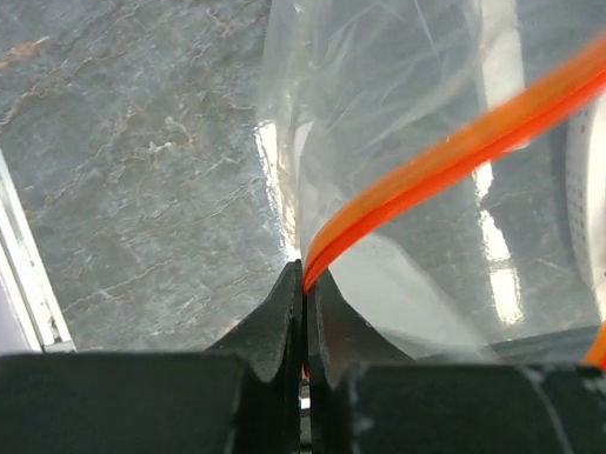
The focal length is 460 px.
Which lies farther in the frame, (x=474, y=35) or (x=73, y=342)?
(x=73, y=342)

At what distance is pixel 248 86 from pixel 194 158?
72 millimetres

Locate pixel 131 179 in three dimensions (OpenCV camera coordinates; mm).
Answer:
(-141, -39, 379)

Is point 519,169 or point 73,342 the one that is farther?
point 73,342

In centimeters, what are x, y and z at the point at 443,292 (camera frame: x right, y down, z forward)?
(11.9, 5.5, 39.0)

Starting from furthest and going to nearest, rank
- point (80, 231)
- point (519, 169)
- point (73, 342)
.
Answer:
point (73, 342) > point (80, 231) > point (519, 169)

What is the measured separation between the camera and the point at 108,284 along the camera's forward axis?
405mm

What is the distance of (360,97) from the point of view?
0.352 meters

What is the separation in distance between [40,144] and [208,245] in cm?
16.0

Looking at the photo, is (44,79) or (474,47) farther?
(44,79)

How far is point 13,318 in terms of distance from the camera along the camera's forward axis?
0.450 m

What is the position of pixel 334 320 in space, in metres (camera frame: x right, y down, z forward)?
(0.007, 0.019, 0.097)

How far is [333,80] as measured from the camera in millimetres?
351

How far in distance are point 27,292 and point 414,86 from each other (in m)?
0.386

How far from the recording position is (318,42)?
345 mm

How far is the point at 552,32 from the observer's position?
33.3 centimetres

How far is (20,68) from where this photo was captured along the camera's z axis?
1.185 feet

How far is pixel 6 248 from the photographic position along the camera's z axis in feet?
1.377

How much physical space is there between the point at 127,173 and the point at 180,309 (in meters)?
0.125

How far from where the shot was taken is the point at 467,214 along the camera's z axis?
37.2 cm

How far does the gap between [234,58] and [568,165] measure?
0.867 ft

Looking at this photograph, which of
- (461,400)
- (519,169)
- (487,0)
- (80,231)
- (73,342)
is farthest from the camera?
(73,342)

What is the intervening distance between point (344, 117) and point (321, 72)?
0.038 meters
